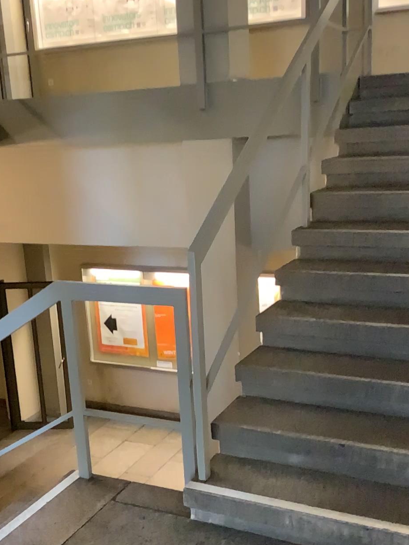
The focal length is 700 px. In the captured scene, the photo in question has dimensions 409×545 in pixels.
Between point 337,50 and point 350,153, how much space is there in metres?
0.74

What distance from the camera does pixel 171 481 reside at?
3054 mm

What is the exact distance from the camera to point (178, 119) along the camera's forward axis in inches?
192

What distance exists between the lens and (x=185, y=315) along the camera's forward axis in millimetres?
2701

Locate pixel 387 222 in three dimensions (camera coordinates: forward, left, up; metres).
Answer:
(3.82, -0.98, 0.26)

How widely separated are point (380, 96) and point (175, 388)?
2745 millimetres

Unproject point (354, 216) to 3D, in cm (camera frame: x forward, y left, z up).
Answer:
(394, -83, 31)

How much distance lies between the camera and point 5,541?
268cm

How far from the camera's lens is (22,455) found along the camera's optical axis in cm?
326

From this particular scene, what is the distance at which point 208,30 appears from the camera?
477 centimetres

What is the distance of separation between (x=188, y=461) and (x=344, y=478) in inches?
24.6

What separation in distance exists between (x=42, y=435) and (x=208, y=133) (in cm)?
235

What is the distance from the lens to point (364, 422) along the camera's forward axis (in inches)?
112

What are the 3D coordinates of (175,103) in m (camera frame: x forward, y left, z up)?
(5.00, 0.21, 1.18)

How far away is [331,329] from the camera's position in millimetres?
3276

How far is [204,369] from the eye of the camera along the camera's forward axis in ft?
9.43
